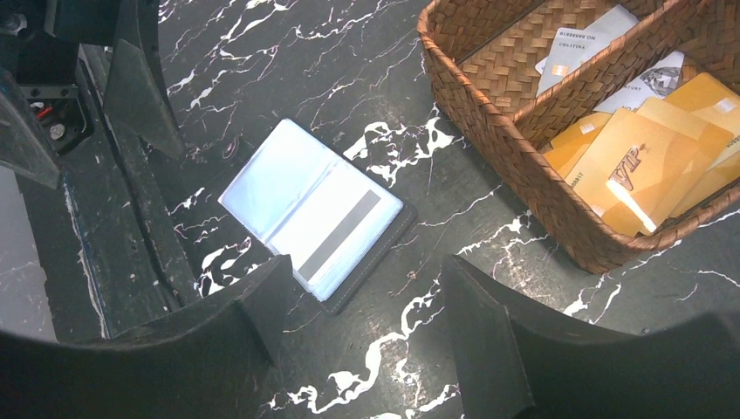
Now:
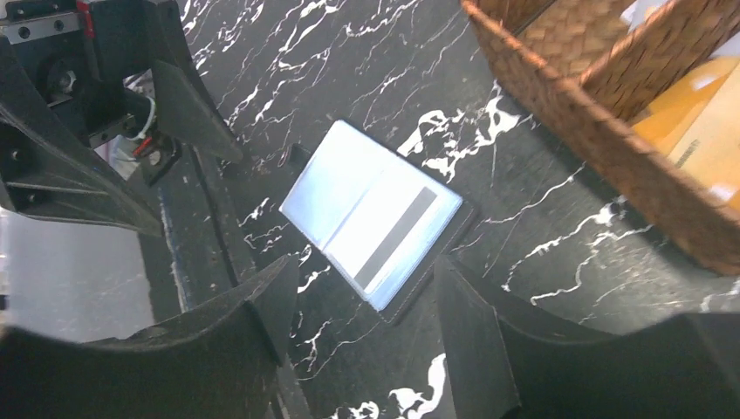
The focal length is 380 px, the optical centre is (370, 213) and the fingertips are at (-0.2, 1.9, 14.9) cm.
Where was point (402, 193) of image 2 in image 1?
[348, 193]
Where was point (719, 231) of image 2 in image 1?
[597, 241]
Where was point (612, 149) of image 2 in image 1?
[530, 174]
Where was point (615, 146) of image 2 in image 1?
[534, 172]
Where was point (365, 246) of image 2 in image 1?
[310, 241]
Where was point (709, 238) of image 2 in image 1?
[589, 246]
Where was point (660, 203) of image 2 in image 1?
[558, 218]
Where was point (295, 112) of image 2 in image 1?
[237, 104]
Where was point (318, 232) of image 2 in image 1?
[261, 225]
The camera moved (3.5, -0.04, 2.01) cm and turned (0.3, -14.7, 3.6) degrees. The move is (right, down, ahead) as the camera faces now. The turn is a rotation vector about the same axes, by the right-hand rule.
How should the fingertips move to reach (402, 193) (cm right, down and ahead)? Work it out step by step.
In image 1: (348, 193)
Lens distortion: small
Without the rotation = (348, 193) rotated by (-0.3, 14.7, -3.6) degrees = (445, 193)
Parallax in x = 445 - 402 = 43 px
Pixels from centre = 445 - 370 = 75 px
Depth = (focal length * move right - pixels from centre * move ahead) / parallax = (380 * 3.5 - 75 * 2.01) / 43 = (1330 - 150.75) / 43 = 1179.25 / 43 = 27.4 cm
Right of the camera = (x - centre x) * depth / focal length = (402 - 370) * 27.4 / 380 = 2.3 cm
Down from the camera = (y - centre y) * depth / focal length = (193 - 213) * 27.4 / 380 = -1.4 cm
Offset = (right, down, depth) - fingertips = (2.3, -1.4, 27.4) - (-0.2, 1.9, 14.9) = (2.5, -3.3, 12.5) cm
If I closed now, would that point be between the fingertips? no
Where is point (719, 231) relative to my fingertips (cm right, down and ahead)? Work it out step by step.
In image 1: (597, 241)
Lens distortion: small
Without the rotation = (597, 241) rotated by (-0.3, 14.7, -3.6) degrees = (759, 228)
Parallax in x = 759 - 719 = 40 px
Pixels from centre = 759 - 370 = 389 px
Depth = (focal length * move right - pixels from centre * move ahead) / parallax = (380 * 3.5 - 389 * 2.01) / 40 = (1330 - 781.89) / 40 = 548.11 / 40 = 13.7 cm
Right of the camera ≈ 12.8 cm
Down from the camera ≈ 0.7 cm
Offset = (right, down, depth) - fingertips = (12.8, 0.7, 13.7) - (-0.2, 1.9, 14.9) = (13.0, -1.2, -1.2) cm
If I closed now, would that point be between the fingertips? no
